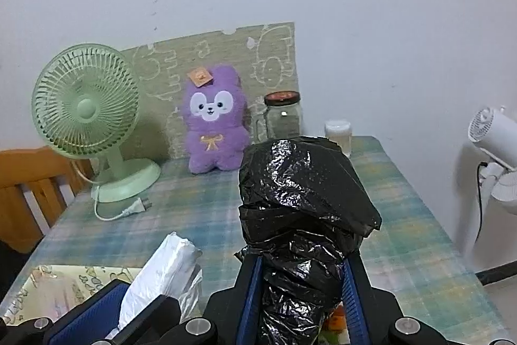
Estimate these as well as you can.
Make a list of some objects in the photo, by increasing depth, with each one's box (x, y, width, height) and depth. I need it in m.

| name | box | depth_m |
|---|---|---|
| green electric fan | [32, 44, 129, 159] | 0.468 |
| glass jar | [264, 90, 37, 49] | 0.630 |
| purple plush toy | [182, 65, 68, 109] | 0.644 |

